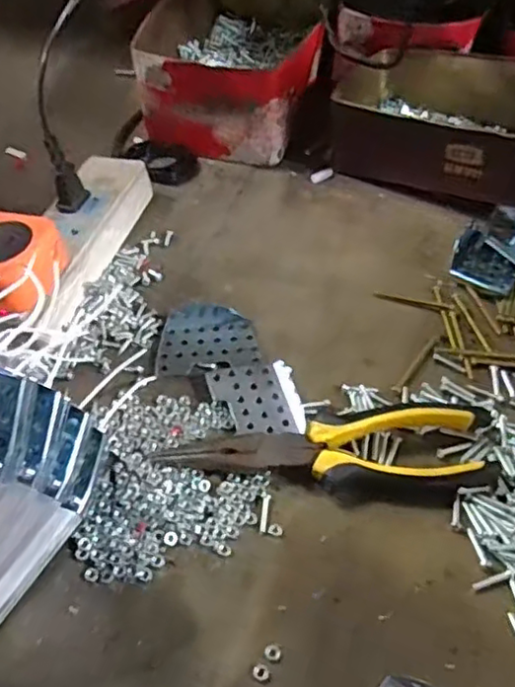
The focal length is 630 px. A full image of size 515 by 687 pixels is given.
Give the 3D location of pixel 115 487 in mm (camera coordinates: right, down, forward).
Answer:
(-81, 82, 357)

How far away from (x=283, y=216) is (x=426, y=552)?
0.292m

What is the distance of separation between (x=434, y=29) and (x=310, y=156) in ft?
0.487

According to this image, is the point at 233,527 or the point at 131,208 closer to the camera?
the point at 233,527

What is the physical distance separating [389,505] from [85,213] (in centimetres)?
30.1

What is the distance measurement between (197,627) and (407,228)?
13.47 inches

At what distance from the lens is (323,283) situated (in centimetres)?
47.2

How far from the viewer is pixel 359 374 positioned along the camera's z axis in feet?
1.350

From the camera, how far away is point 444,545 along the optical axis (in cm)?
33.5

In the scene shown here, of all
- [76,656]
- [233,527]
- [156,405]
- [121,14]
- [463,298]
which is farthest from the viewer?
[121,14]

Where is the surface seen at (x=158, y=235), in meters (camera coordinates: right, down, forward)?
(-0.077, -0.084, 0.499)

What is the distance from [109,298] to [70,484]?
0.168 m

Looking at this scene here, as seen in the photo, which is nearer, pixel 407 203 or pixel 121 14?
pixel 407 203

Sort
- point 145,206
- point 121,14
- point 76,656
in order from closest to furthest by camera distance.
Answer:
point 76,656 → point 145,206 → point 121,14

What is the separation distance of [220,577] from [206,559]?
0.013 metres

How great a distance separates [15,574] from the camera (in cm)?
30.8

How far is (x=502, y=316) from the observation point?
1.422 ft

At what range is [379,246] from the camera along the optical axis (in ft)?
1.622

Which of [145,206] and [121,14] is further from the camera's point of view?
[121,14]

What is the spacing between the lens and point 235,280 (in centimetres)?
47.4

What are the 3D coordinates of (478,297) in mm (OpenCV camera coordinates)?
(158, -32, 451)

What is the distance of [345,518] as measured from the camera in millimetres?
348

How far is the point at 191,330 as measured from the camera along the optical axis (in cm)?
43.2
